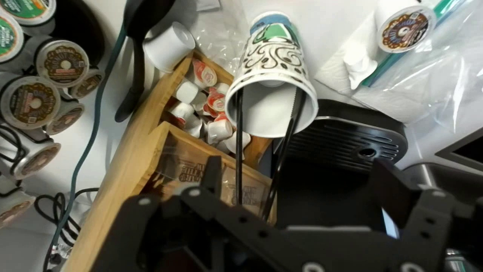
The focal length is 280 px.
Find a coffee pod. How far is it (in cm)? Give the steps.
Location: (29, 93)
Endpoints: (30, 76), (30, 129)
Size in the image = 129 − 76 = 53 px
Actual size ≈ 5.0 cm
Depth = focal length × actual size / size in the image = 280 × 5.0 / 53 = 26.4 cm
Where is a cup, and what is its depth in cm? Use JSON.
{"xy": [272, 64], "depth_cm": 24.6}
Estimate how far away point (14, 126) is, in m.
0.25
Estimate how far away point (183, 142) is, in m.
0.30
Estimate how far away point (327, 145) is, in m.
0.44
